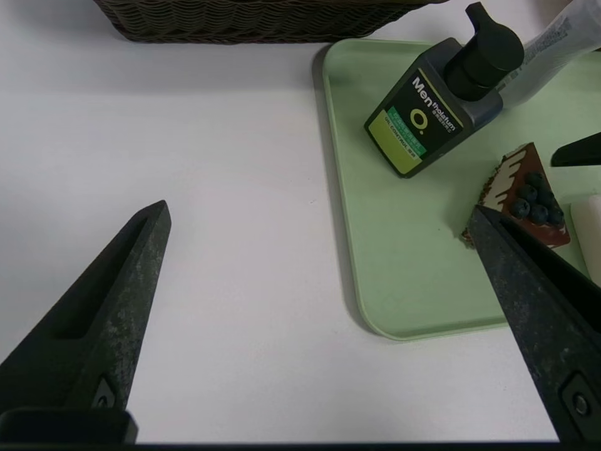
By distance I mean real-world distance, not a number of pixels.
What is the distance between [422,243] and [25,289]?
11.87 inches

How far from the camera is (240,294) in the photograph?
0.30 m

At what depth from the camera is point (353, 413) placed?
295mm

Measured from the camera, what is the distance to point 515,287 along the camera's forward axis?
0.10 metres

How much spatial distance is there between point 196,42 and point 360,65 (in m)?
0.15

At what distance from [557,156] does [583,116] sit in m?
0.20

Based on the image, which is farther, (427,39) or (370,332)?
(427,39)

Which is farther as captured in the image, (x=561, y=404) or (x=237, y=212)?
(x=237, y=212)

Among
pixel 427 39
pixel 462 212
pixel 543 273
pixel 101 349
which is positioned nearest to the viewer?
pixel 101 349

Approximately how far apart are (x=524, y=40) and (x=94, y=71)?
0.44m

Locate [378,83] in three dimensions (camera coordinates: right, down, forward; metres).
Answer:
(0.072, -0.132, 0.379)

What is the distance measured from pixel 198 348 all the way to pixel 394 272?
0.16 m

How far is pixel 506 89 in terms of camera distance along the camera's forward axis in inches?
14.96

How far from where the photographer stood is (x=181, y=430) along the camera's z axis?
26.5 centimetres

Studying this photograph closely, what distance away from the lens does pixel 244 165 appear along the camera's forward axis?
32.7 cm

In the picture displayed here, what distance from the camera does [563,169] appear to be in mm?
405

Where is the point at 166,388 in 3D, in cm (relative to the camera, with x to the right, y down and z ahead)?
(-9.1, 11.0, 26.9)

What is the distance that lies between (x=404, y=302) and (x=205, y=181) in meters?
0.18

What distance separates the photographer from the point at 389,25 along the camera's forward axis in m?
0.41

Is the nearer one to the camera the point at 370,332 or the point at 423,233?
the point at 370,332

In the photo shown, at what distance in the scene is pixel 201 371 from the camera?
0.911 feet

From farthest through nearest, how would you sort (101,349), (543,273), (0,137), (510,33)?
(0,137) > (510,33) > (543,273) > (101,349)

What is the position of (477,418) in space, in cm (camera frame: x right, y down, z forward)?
(13.8, 15.1, 31.7)
